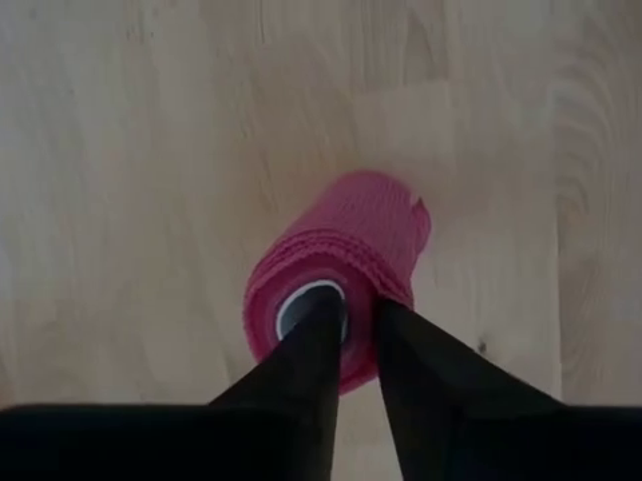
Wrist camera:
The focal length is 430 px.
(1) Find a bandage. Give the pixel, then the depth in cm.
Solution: (336, 278), 10.4 centimeters
